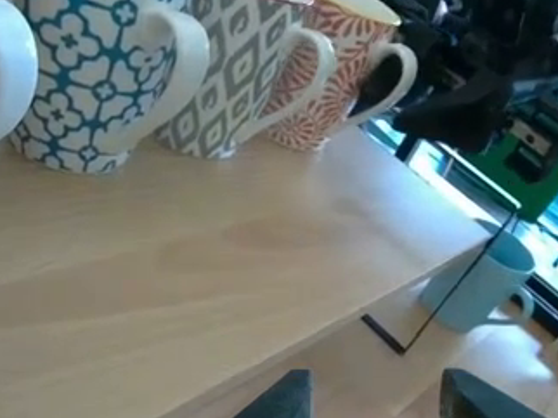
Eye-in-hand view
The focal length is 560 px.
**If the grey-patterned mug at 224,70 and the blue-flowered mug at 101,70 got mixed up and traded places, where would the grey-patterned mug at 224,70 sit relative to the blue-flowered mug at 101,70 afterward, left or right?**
left

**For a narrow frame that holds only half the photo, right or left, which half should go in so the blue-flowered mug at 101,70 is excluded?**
right

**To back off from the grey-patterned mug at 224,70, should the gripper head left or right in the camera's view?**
right

